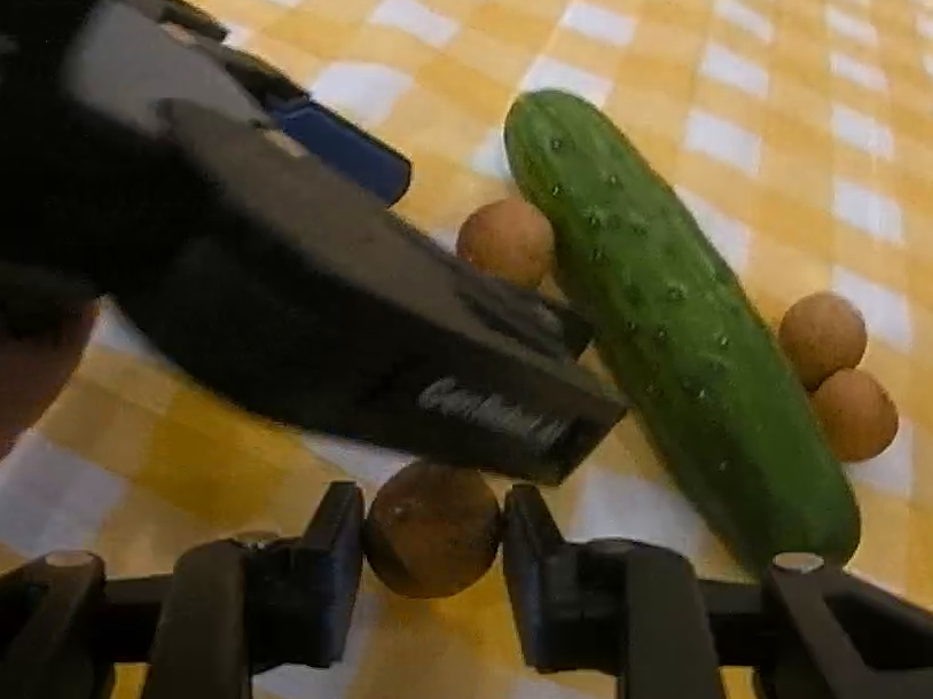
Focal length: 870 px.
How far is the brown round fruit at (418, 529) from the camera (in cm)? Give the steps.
Actual span ≈ 1.9 cm
Edge pixels: (368, 519), (498, 545)
Apparent span = √((498 - 368)² + (545 - 519)²) = 133 px
Distance from the camera = focal length · actual span / apparent span = 870 · 1.9 / 133 = 12.4 cm
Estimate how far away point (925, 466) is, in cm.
21.2
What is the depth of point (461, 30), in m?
0.31
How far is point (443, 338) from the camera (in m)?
0.10
